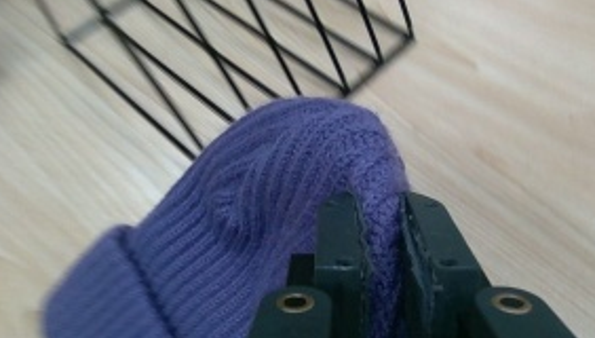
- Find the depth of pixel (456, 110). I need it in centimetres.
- 27.0 cm.
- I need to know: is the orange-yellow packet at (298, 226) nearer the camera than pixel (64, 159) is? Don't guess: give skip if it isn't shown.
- skip
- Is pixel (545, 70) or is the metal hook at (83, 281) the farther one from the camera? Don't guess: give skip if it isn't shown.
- skip
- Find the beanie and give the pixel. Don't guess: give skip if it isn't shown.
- (252, 201)
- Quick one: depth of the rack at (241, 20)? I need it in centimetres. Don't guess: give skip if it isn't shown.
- 33.6 cm.
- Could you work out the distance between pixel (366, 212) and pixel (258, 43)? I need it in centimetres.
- 23.9 cm.
